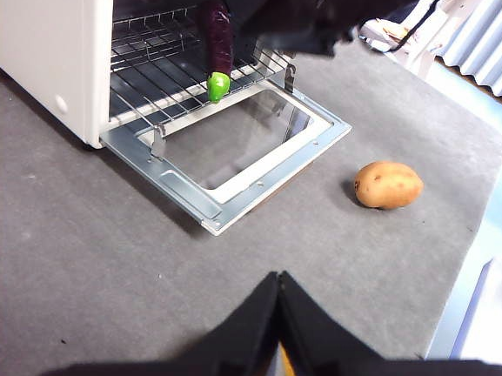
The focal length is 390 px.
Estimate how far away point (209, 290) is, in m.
0.377
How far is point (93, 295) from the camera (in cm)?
33.7
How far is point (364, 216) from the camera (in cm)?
51.8
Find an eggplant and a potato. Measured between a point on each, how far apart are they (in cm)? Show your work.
Eggplant: pixel (216, 61), depth ≈ 47.8 cm
Potato: pixel (386, 184), depth ≈ 49.9 cm
Gap in the image plane ≈ 25.8 cm
Depth gap = 49.9 − 47.8 = 2.1 cm
Total distance = √(gap in the image plane² + depth gap²) = √(25.8² + 2.1²) = 25.9 cm
